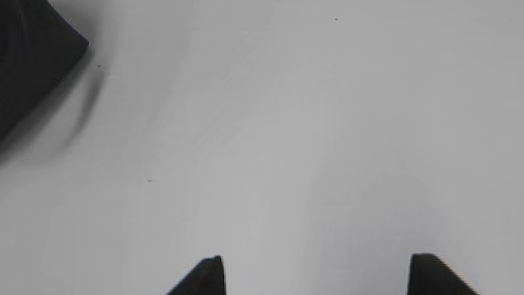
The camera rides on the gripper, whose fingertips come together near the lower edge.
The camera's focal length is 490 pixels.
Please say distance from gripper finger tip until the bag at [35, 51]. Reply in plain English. Estimated at 39.7 centimeters.
